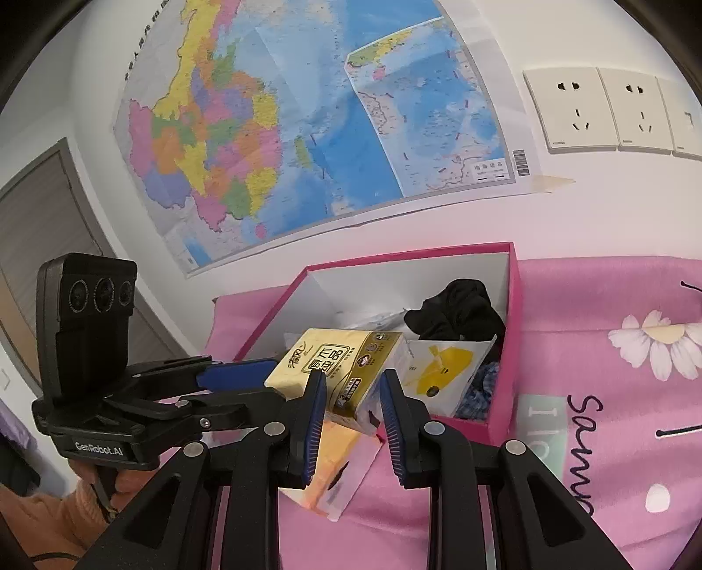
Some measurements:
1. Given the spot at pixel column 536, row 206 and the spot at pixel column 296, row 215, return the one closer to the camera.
spot at pixel column 536, row 206
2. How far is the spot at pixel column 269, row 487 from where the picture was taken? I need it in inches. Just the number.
2.2
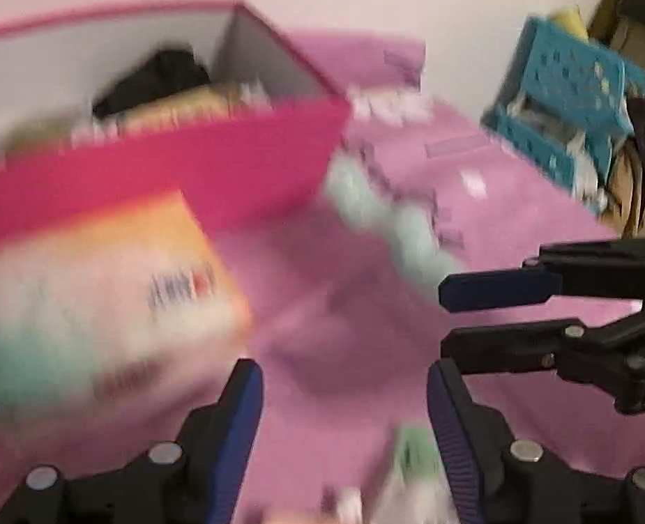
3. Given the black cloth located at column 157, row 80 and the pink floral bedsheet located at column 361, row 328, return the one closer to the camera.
pink floral bedsheet
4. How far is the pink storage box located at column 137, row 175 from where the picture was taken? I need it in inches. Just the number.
7.6
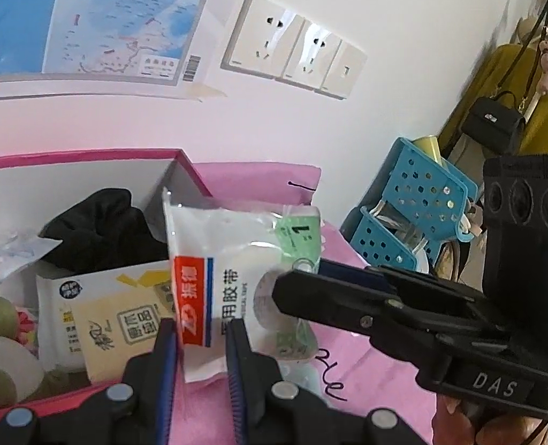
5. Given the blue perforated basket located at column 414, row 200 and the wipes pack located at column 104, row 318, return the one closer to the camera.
wipes pack
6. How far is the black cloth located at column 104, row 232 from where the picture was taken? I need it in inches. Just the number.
9.5
